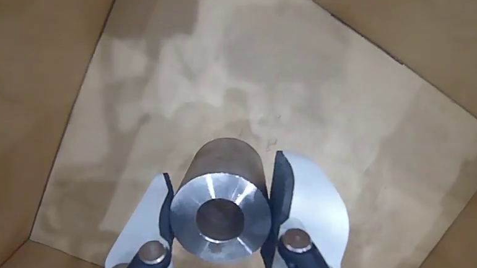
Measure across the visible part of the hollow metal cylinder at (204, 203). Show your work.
Actual size ≈ 3.2 cm
Endpoints: (171, 208), (266, 194)
Size in pixels = √((266 - 171)² + (208 - 194)²) = 96 px
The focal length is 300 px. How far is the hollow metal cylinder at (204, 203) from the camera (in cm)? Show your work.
Distance = focal length × actual size / size in pixels = 300 × 3.2 / 96 = 10.0 cm
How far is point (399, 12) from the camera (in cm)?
14.1
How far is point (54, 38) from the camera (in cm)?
12.7
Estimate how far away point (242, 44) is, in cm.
18.9
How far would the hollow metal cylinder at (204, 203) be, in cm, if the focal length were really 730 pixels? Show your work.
Distance = focal length × actual size / size in pixels = 730 × 3.2 / 96 = 24.3 cm
